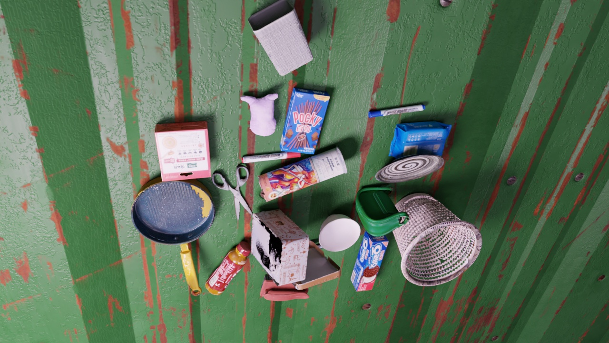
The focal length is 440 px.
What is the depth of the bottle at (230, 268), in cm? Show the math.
Edges: (248, 243), (210, 292)
Physical size across the view ≈ 17.5 cm
Size in the image = sqrt((248 - 210)^2 + (292 - 243)^2) = 62 px
Distance = focal length * physical size / size in the image = 440 * 17.5 / 62 = 124.2 cm
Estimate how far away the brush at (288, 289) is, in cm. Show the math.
Edges: (263, 281), (308, 298)
Physical size across the view ≈ 14.5 cm
Size in the image = sqrt((308 - 263)^2 + (298 - 281)^2) = 48 px
Distance = focal length * physical size / size in the image = 440 * 14.5 / 48 = 132.9 cm
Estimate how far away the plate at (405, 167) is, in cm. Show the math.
Edges: (375, 177), (444, 160)
Physical size across the view ≈ 18.5 cm
Size in the image = sqrt((444 - 375)^2 + (177 - 160)^2) = 71 px
Distance = focal length * physical size / size in the image = 440 * 18.5 / 71 = 114.6 cm
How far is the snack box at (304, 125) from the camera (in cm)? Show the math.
Edges: (312, 90), (297, 152)
Physical size across the view ≈ 15.2 cm
Size in the image = sqrt((312 - 297)^2 + (152 - 90)^2) = 64 px
Distance = focal length * physical size / size in the image = 440 * 15.2 / 64 = 104.5 cm
